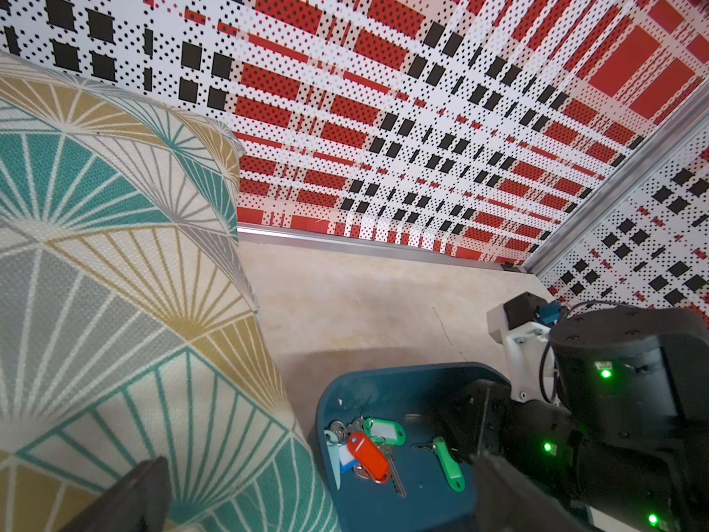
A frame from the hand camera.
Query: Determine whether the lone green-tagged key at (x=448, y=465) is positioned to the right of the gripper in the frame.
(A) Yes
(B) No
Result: A
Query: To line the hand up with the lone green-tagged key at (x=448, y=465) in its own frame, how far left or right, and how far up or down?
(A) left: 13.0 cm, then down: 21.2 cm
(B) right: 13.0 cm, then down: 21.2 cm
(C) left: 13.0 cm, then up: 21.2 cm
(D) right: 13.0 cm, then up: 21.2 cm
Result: B
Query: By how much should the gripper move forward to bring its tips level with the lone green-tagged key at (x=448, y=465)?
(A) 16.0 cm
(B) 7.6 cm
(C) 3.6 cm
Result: A
